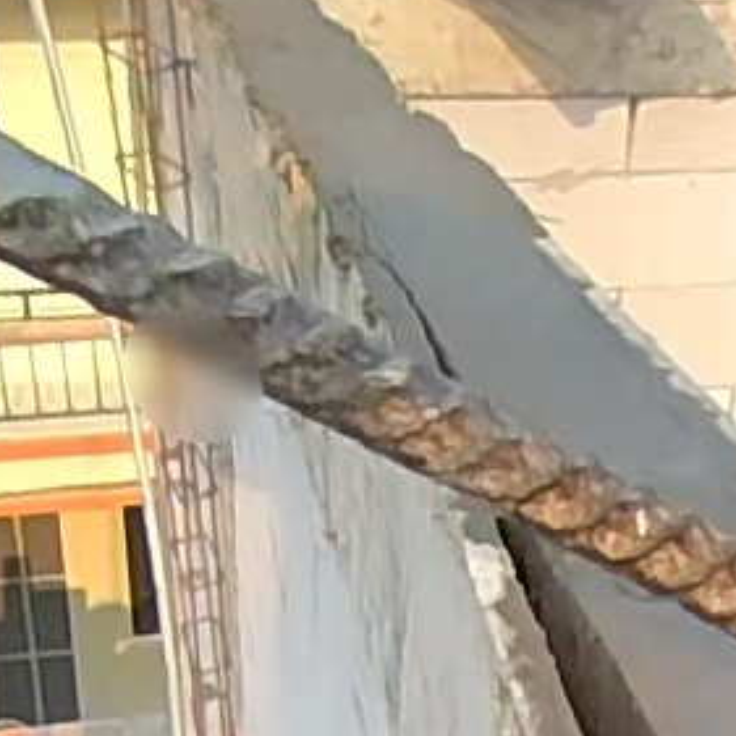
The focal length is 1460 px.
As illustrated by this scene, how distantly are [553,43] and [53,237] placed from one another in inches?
96.64

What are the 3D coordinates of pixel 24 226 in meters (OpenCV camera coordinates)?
(-0.054, -0.022, 0.238)

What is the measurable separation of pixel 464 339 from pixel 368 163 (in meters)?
0.40

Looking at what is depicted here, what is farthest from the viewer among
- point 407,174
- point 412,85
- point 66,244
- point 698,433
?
point 412,85

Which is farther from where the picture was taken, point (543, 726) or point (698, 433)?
point (698, 433)

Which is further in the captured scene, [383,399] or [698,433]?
[698,433]

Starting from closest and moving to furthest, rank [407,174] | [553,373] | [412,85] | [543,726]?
1. [543,726]
2. [553,373]
3. [407,174]
4. [412,85]

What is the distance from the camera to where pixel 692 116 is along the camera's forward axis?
9.030 ft

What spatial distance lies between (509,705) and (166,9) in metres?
2.30

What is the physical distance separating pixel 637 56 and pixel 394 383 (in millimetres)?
2510

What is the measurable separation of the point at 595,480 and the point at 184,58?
2367mm

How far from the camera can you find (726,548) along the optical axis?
0.27 metres

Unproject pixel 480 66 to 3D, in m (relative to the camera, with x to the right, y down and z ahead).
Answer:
(0.198, -0.524, 2.571)

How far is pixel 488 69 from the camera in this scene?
2.58 m

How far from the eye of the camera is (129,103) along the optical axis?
8.746 feet

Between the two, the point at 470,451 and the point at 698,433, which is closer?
the point at 470,451

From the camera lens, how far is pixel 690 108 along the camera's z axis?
2.73m

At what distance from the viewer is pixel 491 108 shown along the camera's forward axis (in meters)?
2.63

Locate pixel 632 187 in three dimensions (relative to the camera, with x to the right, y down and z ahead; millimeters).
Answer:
(512, -350, 2814)

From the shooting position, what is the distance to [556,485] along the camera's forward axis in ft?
0.86

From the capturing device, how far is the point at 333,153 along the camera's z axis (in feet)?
3.57

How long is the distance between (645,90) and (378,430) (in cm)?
255.2

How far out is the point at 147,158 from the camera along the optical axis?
274.5 cm
